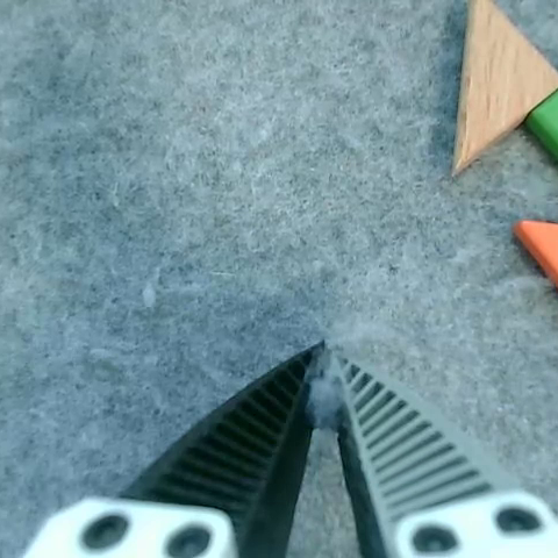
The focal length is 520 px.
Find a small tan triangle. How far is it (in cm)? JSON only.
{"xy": [508, 76], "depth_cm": 12.7}
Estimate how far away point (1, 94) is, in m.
0.151
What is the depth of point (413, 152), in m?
0.136
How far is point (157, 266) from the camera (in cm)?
14.1
